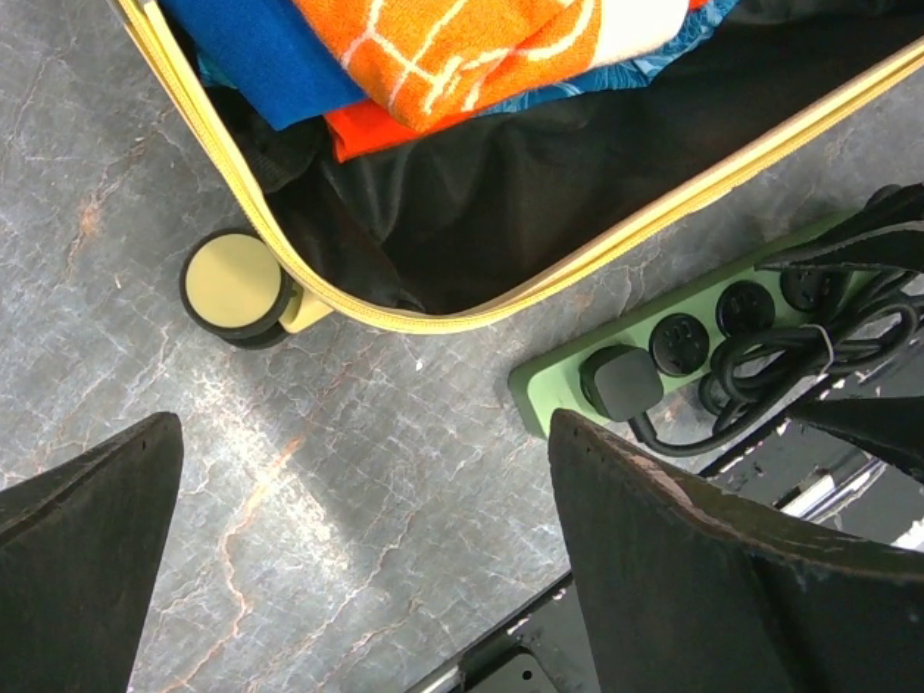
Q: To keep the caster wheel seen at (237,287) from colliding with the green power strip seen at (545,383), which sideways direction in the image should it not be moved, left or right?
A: right
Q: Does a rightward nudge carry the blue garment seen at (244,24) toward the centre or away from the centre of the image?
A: toward the centre
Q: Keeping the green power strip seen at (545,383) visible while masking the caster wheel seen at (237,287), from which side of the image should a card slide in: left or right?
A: left
